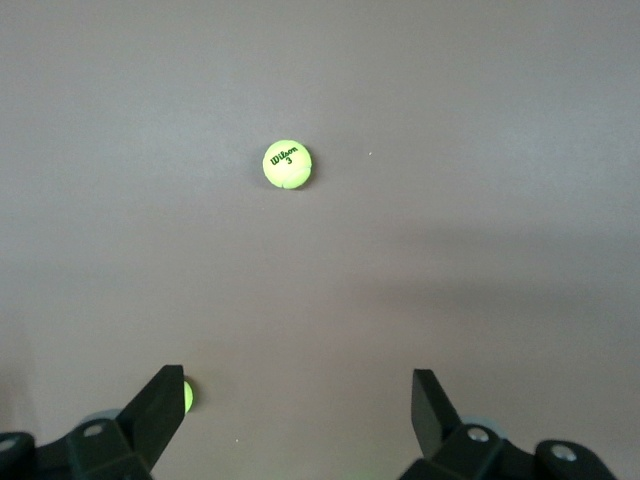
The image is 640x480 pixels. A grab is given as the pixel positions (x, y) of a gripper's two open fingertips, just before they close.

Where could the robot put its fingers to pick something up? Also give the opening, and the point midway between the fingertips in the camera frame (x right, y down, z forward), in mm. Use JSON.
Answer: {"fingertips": [[278, 193], [297, 135]], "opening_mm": 87, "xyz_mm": [-50, -114, 557]}

